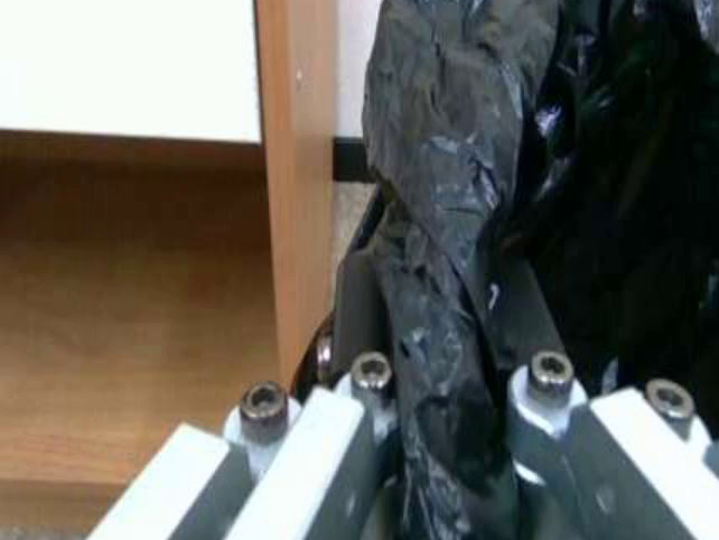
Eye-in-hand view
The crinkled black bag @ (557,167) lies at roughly 15.1 cm from the camera.
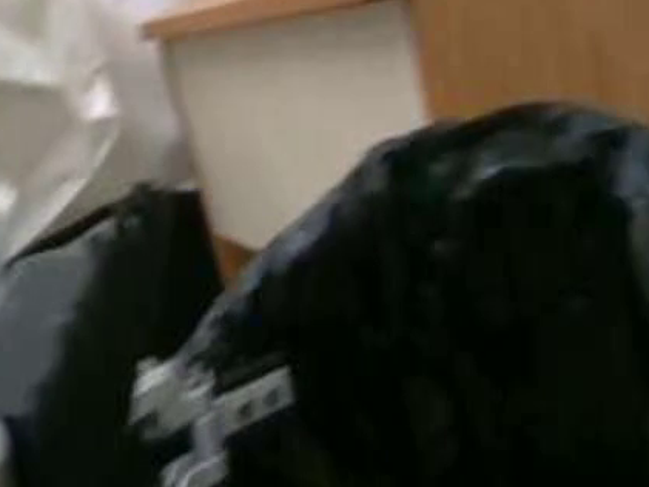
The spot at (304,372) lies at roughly 27.9 cm from the camera.
